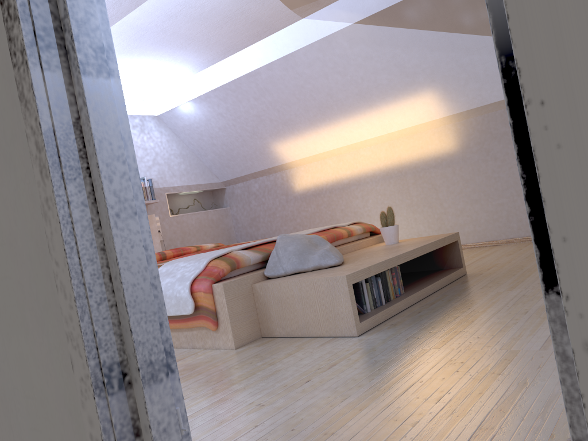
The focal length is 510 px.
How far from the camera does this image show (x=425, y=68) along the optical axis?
459 cm

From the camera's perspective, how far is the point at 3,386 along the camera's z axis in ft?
5.80

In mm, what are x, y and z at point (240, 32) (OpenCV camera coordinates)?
(-488, -1710, 4631)

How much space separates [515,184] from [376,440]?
3.89 meters

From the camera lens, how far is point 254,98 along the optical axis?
556 cm

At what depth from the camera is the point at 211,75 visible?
18.0ft

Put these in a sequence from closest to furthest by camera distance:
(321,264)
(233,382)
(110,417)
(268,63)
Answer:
(110,417)
(233,382)
(321,264)
(268,63)

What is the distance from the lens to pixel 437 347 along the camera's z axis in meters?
2.06

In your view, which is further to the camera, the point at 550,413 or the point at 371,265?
the point at 371,265

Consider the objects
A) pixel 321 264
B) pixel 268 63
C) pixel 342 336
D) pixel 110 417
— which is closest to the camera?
pixel 110 417

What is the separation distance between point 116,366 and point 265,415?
0.76 m

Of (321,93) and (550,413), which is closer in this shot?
(550,413)

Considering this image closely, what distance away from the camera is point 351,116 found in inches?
209

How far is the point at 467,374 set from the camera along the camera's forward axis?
1701 millimetres

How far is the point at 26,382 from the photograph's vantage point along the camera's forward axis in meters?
1.64

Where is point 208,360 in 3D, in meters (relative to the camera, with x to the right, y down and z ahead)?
(-0.44, 0.71, 2.58)

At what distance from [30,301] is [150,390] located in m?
0.69

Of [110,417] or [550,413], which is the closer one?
[110,417]

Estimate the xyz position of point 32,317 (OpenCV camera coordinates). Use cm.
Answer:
(-80, 30, 156)

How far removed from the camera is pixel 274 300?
9.11 feet

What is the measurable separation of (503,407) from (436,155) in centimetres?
398

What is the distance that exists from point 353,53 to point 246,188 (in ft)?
8.66

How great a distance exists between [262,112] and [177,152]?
55.7 inches
